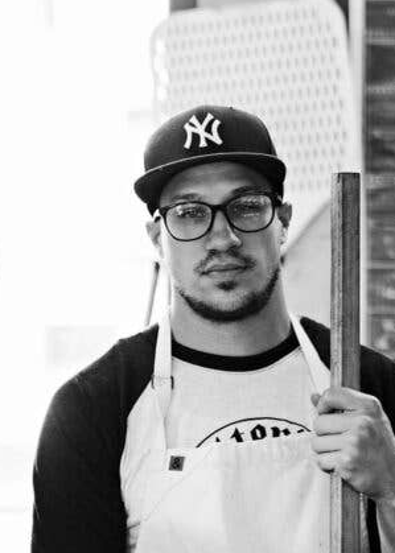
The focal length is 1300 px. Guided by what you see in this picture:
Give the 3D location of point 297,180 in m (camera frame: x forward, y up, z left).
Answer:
(3.07, 0.22, -0.23)

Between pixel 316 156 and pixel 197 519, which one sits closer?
pixel 197 519

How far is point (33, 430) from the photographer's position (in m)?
3.44

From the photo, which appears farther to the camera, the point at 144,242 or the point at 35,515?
the point at 144,242

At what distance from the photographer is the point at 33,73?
136 inches

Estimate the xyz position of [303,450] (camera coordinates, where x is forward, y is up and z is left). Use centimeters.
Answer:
(194, -26, -16)

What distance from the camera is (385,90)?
318 centimetres

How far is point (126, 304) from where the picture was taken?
3.46 meters

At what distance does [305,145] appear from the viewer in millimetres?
3089

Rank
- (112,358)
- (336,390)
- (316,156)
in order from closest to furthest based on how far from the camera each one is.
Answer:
(336,390) → (112,358) → (316,156)

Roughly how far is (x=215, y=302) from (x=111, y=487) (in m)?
0.32

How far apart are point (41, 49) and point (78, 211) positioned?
1.44 feet

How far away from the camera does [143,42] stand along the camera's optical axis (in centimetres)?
350

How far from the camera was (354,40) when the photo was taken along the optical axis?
319 cm

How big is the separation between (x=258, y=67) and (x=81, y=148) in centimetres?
58

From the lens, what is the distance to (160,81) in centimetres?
317

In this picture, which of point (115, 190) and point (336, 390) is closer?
point (336, 390)

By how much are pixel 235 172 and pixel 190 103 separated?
119 centimetres

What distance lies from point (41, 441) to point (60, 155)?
162 cm

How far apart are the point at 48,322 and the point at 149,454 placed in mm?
1543

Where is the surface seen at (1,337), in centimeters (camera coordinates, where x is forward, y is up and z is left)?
(342, -16, 52)

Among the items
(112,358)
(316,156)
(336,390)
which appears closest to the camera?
(336,390)

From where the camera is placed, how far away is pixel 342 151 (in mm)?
3081
